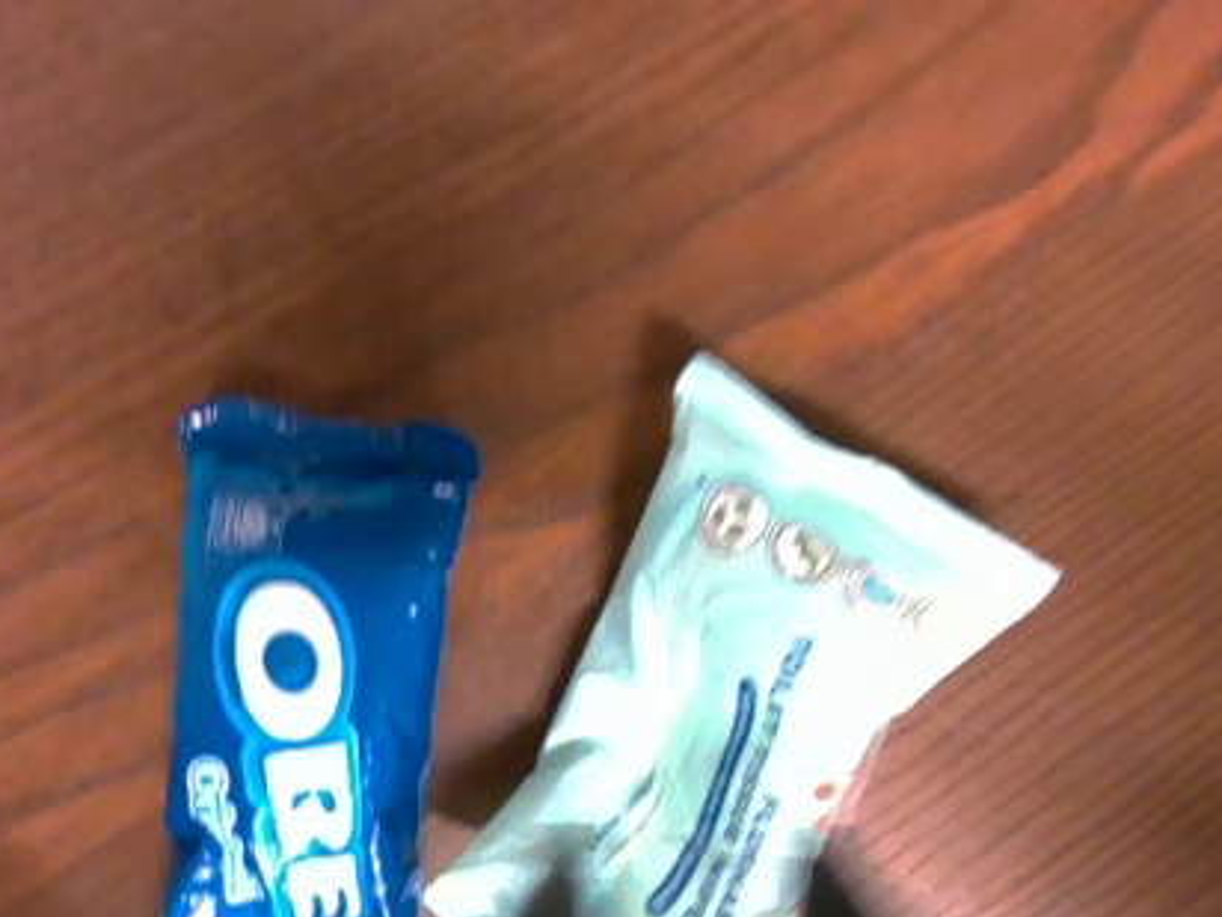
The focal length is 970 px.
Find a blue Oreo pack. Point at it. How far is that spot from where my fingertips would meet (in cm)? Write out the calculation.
Where the fingertips would meet: pixel (674, 877), depth: about 9.5 cm
Blue Oreo pack: pixel (324, 500), depth: about 18.8 cm
Ahead = object depth - fingertip depth = 18.8 - 9.5 = 9.3 cm
Right of the fingertips: about -6.9 cm
Down from the fingertips: about -4.1 cm
Straight-line distance = sqrt(ahead^2 + right^2 + down^2) = sqrt(9.3^2 + (-6.9)^2 + (-4.1)^2) = 12.3 cm
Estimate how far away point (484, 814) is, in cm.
21.1
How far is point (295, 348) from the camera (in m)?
0.215
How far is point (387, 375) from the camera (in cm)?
21.6
